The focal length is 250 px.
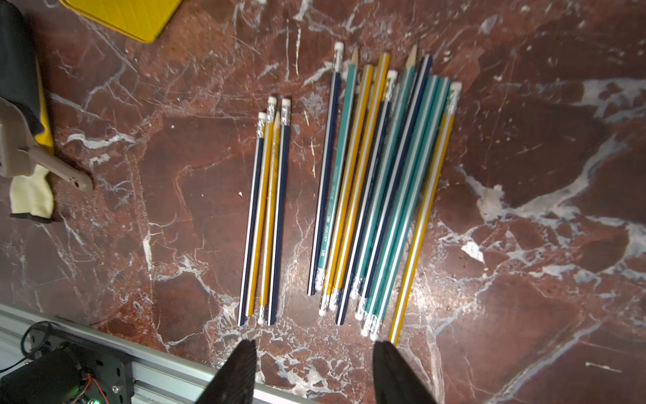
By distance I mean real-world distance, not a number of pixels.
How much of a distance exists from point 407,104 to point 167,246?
0.270 meters

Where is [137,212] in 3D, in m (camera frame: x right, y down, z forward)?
(-0.210, 0.012, 0.277)

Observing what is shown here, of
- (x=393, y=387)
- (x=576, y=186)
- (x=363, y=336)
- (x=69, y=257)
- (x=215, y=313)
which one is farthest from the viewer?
(x=69, y=257)

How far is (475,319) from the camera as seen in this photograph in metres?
0.187

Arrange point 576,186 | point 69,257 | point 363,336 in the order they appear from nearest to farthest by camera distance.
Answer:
point 576,186 < point 363,336 < point 69,257

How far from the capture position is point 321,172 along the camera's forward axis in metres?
0.204

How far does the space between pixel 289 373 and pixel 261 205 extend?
154 mm

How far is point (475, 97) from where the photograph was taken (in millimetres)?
173

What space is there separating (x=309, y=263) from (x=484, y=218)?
136mm

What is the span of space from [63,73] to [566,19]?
47.3cm

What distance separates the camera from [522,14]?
0.162 metres

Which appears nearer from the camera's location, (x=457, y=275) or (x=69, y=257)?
(x=457, y=275)

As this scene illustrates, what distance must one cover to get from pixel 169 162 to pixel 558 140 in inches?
12.58

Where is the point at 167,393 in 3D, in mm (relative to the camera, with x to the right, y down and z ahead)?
(-188, 215, 293)

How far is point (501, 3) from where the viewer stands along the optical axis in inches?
6.46

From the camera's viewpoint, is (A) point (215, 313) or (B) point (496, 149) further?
(A) point (215, 313)

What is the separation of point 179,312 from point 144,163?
158 millimetres

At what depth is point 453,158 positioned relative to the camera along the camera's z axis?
180 mm

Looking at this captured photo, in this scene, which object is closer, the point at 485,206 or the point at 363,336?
the point at 485,206

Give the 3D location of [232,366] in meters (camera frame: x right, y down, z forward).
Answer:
(-0.028, 0.047, 0.076)

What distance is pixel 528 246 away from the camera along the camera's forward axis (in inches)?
6.80

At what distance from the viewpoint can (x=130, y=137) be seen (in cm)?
26.8

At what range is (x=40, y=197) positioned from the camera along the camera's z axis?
315 mm
